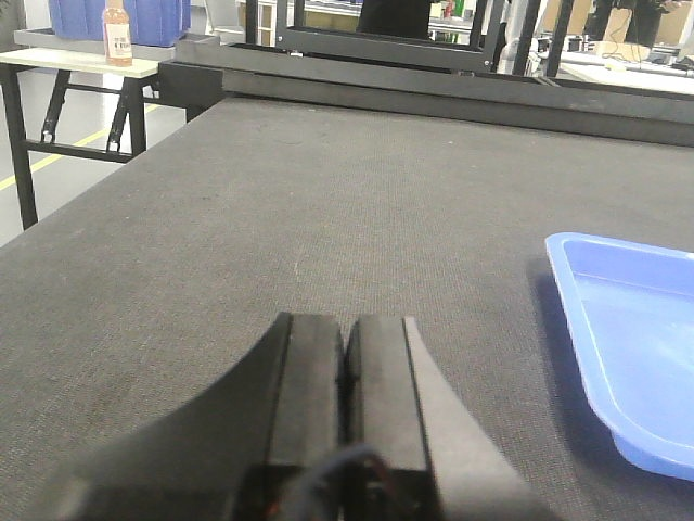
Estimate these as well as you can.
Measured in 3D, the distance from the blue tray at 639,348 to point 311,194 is 34.4 centimeters.
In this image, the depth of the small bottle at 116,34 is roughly 128.9 centimeters.
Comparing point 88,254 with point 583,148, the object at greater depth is point 583,148.
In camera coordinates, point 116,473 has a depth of 6.1 centimeters.
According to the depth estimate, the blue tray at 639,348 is 38.2 centimeters from the camera.
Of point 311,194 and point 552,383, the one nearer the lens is point 552,383.
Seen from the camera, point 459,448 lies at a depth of 7.4 centimeters.
